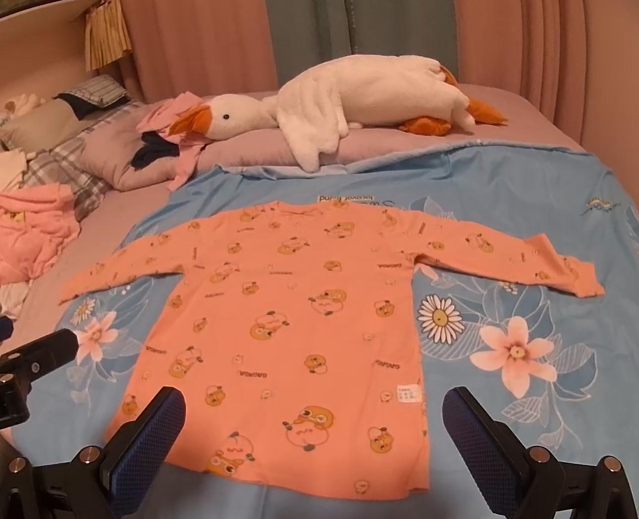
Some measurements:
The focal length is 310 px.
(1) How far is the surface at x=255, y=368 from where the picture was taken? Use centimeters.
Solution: I'd say 31.5 cm.
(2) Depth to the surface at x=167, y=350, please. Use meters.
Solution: It's 0.346 m away.
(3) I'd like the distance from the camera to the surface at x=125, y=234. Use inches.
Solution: Its depth is about 24.4 in.
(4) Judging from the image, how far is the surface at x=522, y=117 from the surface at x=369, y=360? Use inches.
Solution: About 39.7 in.
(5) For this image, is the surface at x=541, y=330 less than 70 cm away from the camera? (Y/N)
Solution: Y
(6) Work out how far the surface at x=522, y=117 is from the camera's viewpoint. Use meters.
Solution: 0.794 m or so.
